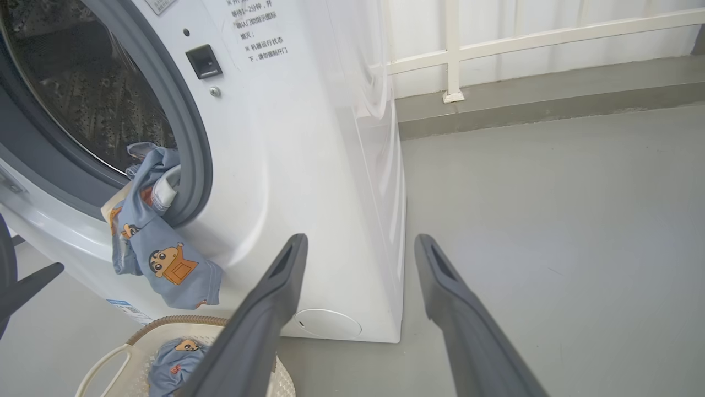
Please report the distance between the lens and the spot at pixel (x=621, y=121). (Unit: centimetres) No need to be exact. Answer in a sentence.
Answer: It's about 76 centimetres away.
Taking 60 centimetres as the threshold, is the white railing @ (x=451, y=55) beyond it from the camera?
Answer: Yes
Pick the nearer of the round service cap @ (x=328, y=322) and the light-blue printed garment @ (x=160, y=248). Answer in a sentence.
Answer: The light-blue printed garment is in front.
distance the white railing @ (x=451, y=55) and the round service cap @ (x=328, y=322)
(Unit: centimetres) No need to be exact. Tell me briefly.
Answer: Close to 85 centimetres.
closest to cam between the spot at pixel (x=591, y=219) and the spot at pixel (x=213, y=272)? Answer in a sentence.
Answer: That would be the spot at pixel (x=213, y=272).
